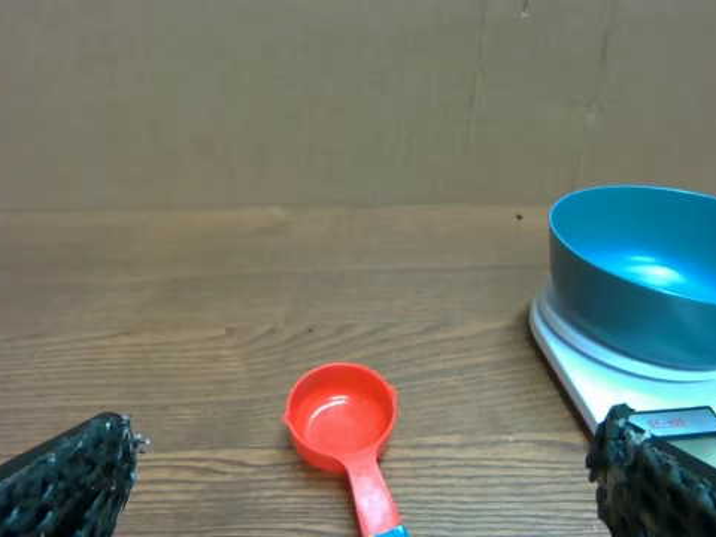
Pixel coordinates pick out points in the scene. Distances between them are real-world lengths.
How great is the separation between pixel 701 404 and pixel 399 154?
0.404m

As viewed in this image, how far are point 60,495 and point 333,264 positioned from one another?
0.412 m

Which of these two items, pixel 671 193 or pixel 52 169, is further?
pixel 52 169

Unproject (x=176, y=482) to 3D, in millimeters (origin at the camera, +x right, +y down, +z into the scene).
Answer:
(-103, 122, 276)

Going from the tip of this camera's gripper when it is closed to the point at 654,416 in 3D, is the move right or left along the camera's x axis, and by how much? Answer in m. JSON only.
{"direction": "right", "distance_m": 0.177}

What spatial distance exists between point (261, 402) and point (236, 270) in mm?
182

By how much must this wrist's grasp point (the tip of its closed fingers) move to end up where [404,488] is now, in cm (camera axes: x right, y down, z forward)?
(2.5, 9.0, 17.6)

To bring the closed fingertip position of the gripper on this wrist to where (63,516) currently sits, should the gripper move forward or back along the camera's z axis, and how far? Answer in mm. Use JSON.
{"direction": "back", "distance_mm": 18}

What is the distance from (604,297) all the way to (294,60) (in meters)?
0.407

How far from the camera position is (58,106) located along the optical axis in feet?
1.772

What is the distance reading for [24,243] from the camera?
53.3 cm

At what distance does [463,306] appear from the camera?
422 mm

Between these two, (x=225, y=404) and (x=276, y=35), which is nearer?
(x=225, y=404)

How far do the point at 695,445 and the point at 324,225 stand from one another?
0.405m

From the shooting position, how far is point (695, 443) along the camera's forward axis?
27.0 cm

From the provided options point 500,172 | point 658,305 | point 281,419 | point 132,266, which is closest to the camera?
point 658,305

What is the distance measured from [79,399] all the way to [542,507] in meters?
0.301

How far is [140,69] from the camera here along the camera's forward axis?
0.526 m

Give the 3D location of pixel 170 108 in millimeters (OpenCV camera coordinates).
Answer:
(-210, -180, 548)

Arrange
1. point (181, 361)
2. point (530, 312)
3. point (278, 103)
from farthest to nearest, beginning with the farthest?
point (278, 103) → point (530, 312) → point (181, 361)

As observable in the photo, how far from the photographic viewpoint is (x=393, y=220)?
576mm

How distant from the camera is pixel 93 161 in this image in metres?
0.573

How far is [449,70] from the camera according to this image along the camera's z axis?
54.1cm

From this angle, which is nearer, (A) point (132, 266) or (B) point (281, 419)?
(B) point (281, 419)

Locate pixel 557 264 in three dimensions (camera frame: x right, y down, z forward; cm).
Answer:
(13.3, -0.2, 32.1)

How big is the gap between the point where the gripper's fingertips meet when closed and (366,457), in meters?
0.176

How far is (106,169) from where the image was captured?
1.897ft
